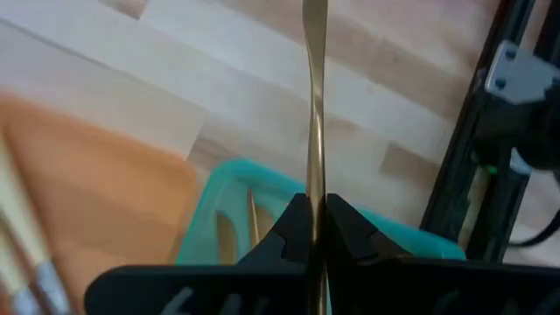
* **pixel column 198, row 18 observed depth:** 234 mm.
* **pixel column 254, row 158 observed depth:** 239 mm.
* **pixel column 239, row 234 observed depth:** 236 mm.
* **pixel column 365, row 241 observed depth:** 69 mm.
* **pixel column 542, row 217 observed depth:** 280 mm.
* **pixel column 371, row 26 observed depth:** 259 mm.
